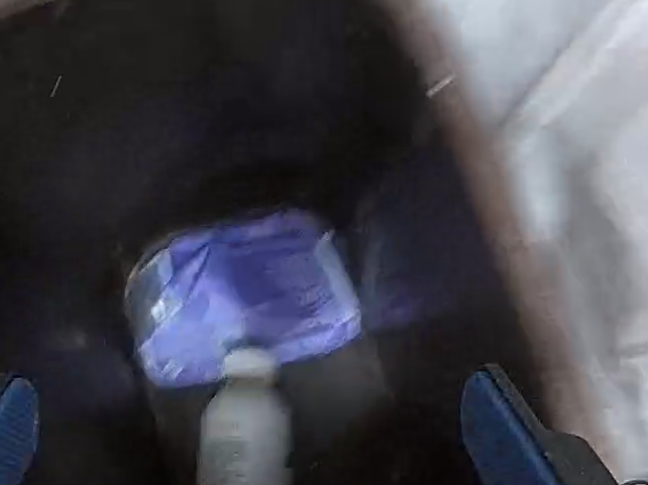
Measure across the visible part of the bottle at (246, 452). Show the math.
Actual size ≈ 5.7 cm
Edge pixels: (197, 450), (289, 455)
Size in pixels = √((289 − 197)² + (455 − 450)²) = 92 px
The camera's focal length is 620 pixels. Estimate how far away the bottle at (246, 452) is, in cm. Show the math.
Depth = focal length × actual size / size in pixels = 620 × 5.7 / 92 = 38.4 cm
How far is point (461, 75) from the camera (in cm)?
17.7
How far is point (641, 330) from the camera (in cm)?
19.6
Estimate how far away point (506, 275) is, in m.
0.166
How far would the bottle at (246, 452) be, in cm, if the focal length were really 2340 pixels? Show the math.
Depth = focal length × actual size / size in pixels = 2340 × 5.7 / 92 = 145.0 cm
